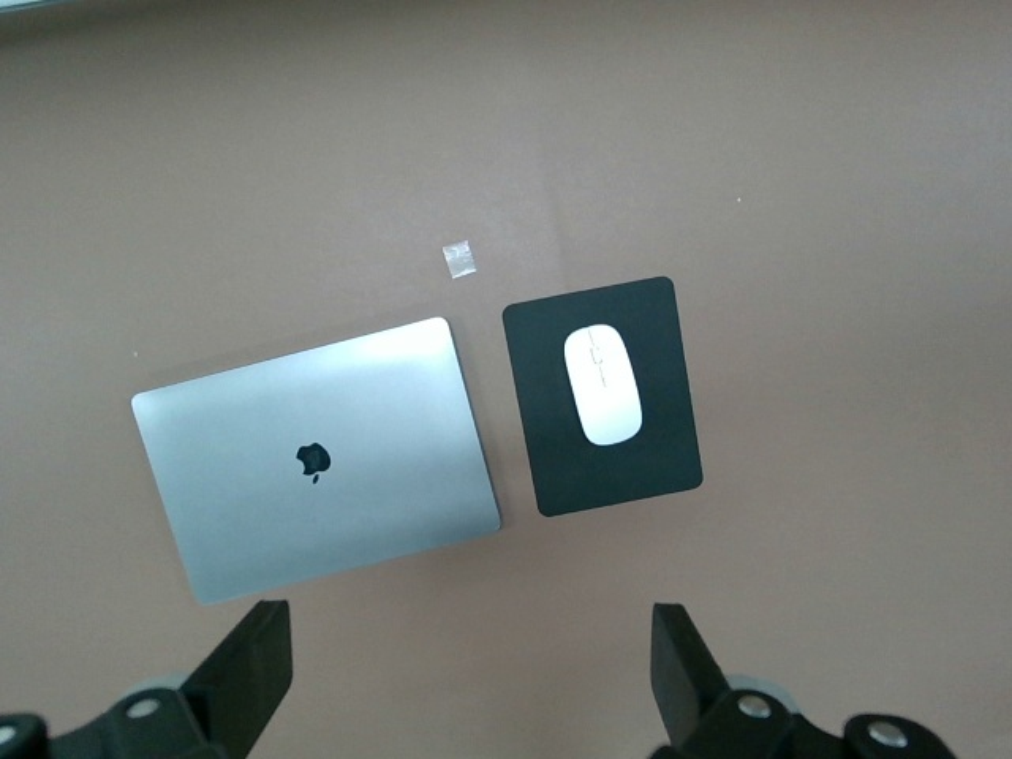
**Question:** Which direction, right or left, gets the closed silver laptop over to the white mouse?
**Answer:** Right.

**Question:** Check this for me: is the white mouse wider than 100 mm? Answer yes or no.
**Answer:** No.

**Question:** Where the closed silver laptop at <317, 459> currently is, that's where the small scrap at <459, 258> should go; what's the move in the camera's left/right, up/down and forward/back directions?
**Answer:** Left: 133 mm, down: 185 mm, forward: 6 mm.

**Question:** To reach the white mouse in this image, which way should the small scrap go vertically?
**Answer:** Down.

